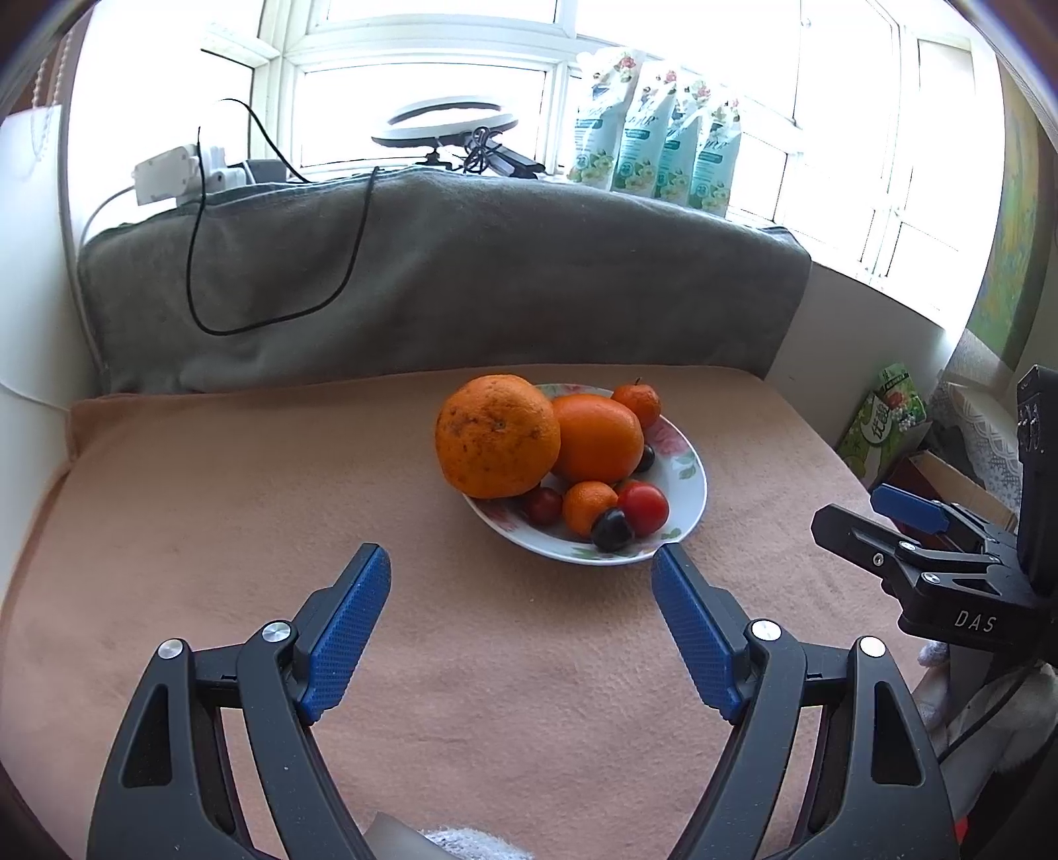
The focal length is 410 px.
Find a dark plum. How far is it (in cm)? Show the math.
Location: (612, 530)
Edge pixels: (596, 547), (625, 518)
Size in the image = sqrt((625 - 596)^2 + (547 - 518)^2) = 41 px
Actual size: about 2.3 cm
Distance from the camera = focal length * actual size / size in the image = 410 * 2.3 / 41 = 23.0 cm
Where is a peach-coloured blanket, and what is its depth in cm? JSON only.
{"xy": [199, 530], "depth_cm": 21.6}
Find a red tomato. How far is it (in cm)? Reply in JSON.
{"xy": [643, 508], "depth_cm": 22.9}
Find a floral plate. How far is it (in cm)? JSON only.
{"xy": [688, 477], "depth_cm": 27.6}
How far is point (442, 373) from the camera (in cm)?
36.9
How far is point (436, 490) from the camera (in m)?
0.278
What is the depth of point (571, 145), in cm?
44.8
